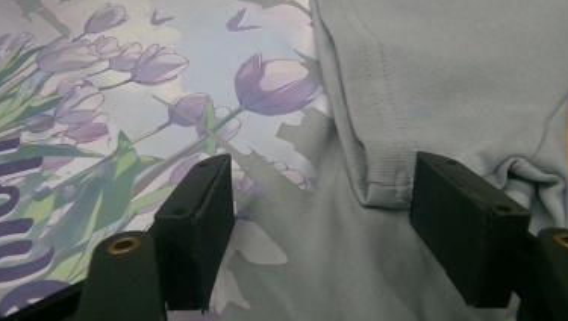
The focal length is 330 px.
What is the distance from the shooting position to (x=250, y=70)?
140mm

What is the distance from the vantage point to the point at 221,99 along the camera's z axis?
0.433 ft

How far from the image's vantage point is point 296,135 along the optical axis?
0.121 m

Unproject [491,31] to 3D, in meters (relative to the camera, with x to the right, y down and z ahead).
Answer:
(0.082, -0.051, 0.126)

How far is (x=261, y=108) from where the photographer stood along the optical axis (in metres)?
0.129

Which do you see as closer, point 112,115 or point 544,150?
point 544,150

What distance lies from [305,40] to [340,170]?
0.074m

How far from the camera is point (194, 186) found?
76 mm

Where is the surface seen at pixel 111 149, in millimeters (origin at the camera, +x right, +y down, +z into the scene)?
(-63, -4, 121)

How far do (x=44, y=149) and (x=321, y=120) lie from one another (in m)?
0.103

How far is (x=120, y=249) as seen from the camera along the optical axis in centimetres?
6.3

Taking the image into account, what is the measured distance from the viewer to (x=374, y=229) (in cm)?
8.5

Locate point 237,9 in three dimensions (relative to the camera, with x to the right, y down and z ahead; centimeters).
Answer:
(-2.3, -7.5, 16.2)

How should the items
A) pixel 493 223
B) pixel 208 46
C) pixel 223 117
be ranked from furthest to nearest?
pixel 208 46, pixel 223 117, pixel 493 223

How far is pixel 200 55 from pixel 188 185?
0.289ft

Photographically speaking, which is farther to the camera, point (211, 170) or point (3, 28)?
point (3, 28)

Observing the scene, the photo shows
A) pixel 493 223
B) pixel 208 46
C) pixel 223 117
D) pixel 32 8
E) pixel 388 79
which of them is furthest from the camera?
pixel 32 8

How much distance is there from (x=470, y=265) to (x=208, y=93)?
0.108 metres

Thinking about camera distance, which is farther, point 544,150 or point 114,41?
point 114,41

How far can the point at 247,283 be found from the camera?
0.096 meters

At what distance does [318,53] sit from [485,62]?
0.207 ft

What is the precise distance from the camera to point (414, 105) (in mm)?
101

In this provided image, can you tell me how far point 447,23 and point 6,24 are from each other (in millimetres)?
206
